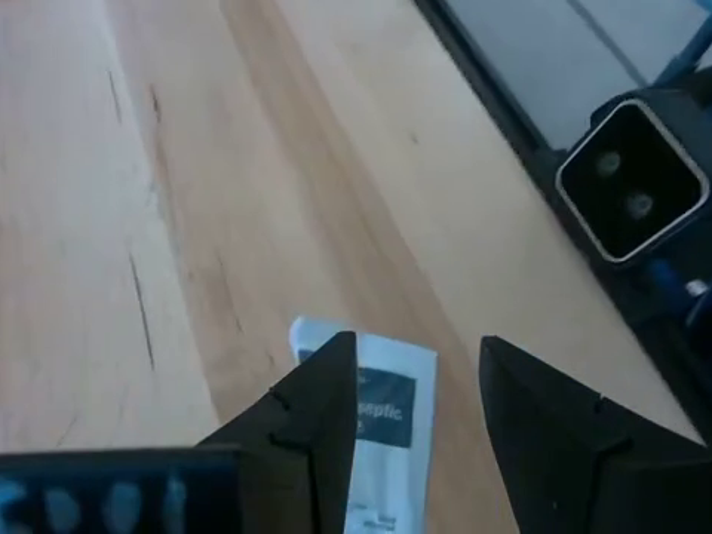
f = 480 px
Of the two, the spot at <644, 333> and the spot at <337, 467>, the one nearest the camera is the spot at <337, 467>.
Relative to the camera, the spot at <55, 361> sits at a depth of 124 mm.
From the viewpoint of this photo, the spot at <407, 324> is 150 mm away.
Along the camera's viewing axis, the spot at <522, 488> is 81 mm out.
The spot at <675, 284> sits 157 mm from the camera.
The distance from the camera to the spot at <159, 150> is 163 mm.
